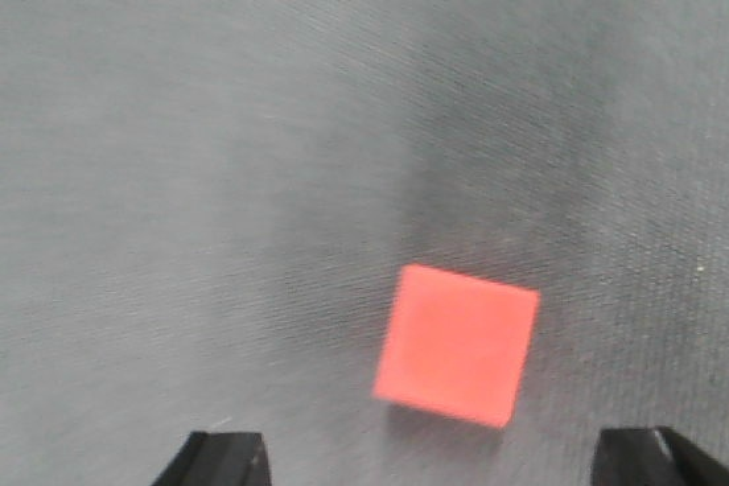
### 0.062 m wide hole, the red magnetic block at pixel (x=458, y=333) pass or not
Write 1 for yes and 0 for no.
1

